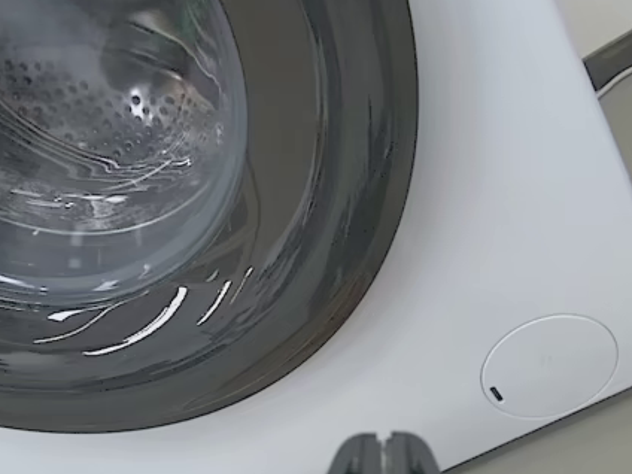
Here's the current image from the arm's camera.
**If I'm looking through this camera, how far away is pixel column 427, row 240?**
Around 0.522 m.

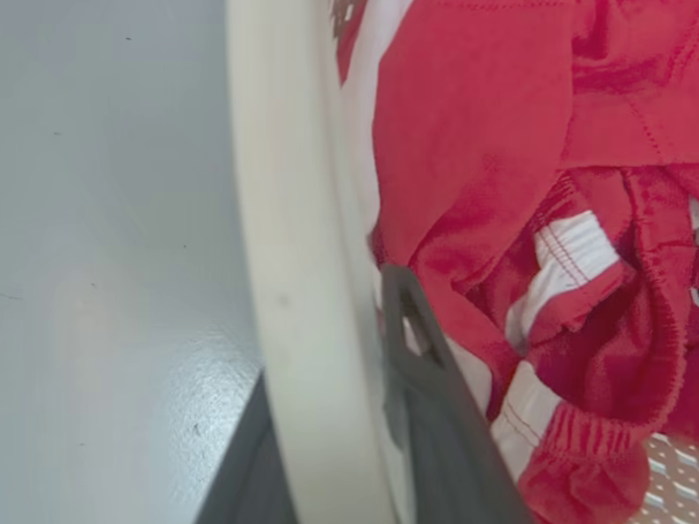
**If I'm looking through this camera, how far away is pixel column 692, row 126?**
Around 0.180 m.

